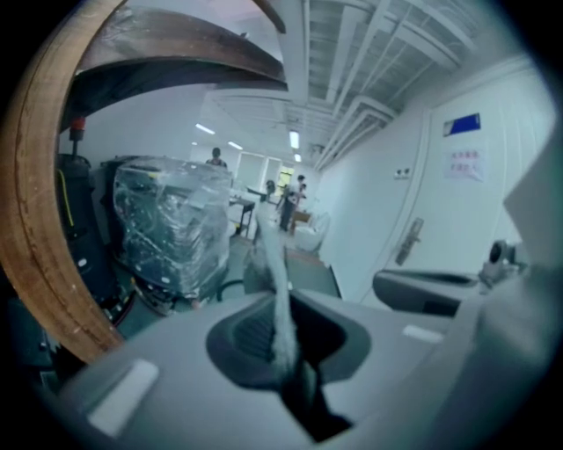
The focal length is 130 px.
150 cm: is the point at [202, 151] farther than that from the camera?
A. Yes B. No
A
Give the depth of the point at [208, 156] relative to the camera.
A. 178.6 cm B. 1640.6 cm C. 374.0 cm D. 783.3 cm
C
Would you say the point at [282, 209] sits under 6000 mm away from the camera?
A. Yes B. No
A
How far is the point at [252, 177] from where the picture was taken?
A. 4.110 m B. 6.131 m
A
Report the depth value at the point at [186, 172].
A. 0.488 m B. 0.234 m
A
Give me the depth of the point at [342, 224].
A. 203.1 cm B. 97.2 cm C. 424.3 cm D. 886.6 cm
A
